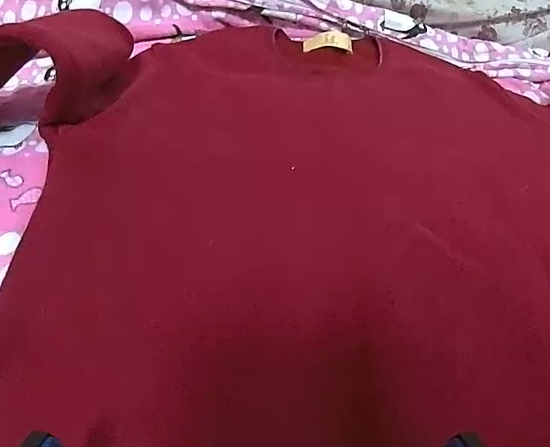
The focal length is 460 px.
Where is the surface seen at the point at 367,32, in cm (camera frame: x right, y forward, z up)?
(9.1, 42.5, 19.1)

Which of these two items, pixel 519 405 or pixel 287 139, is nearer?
pixel 519 405

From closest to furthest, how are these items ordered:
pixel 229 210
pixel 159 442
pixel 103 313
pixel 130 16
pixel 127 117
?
pixel 159 442 < pixel 103 313 < pixel 229 210 < pixel 127 117 < pixel 130 16

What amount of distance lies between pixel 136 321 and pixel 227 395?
0.044 metres

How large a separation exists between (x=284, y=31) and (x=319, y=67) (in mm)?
79

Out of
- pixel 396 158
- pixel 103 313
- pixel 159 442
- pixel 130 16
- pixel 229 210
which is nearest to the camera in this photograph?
pixel 159 442

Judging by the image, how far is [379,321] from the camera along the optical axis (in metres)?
0.163

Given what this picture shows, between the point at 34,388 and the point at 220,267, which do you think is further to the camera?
the point at 220,267

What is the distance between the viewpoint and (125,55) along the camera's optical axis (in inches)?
12.84

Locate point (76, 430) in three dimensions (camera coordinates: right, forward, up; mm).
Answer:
(-63, 125, -63)

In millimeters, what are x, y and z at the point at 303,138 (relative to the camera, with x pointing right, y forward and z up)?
(16, 260, 48)

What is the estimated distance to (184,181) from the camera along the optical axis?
22.2 cm

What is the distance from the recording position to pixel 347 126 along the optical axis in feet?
0.908

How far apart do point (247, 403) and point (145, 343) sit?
0.042 metres

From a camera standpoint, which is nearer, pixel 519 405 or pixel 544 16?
pixel 519 405

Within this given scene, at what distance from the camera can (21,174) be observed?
0.772ft

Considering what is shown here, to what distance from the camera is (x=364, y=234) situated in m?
0.198

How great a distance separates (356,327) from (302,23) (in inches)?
13.98

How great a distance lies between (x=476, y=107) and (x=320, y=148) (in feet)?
0.534

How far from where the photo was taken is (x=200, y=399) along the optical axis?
13.7 cm

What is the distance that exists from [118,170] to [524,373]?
8.16 inches

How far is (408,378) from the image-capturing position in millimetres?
146

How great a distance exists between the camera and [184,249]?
0.609 ft
